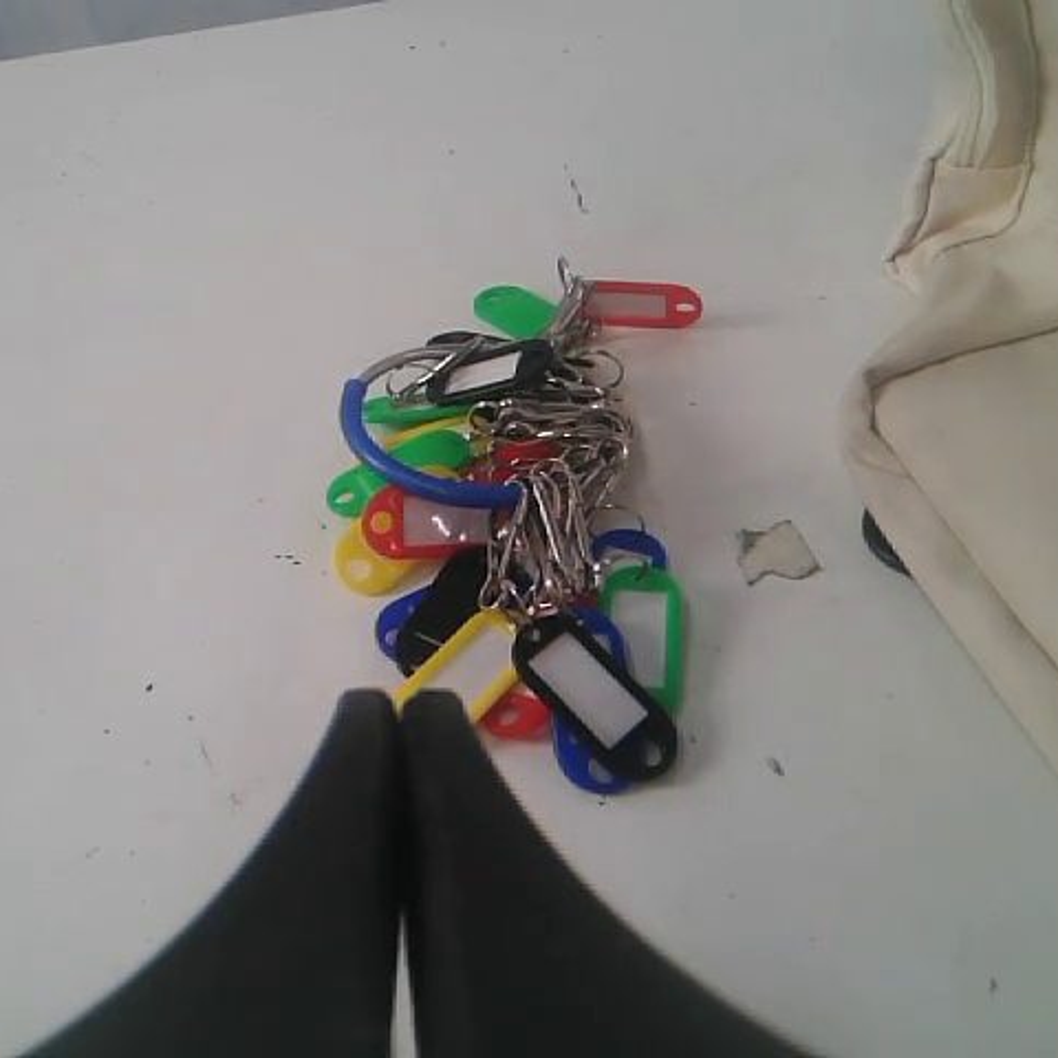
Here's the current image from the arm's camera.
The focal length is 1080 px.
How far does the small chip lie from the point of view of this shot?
30.9cm

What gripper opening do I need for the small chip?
2.1cm

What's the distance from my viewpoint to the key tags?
30.0cm

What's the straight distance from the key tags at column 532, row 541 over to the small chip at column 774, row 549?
7.0cm

